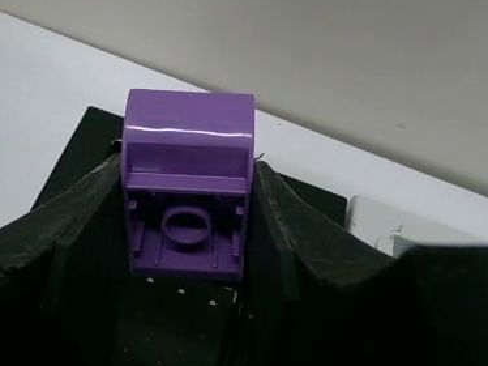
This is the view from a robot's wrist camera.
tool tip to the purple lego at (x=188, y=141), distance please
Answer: About 1.1 inches.
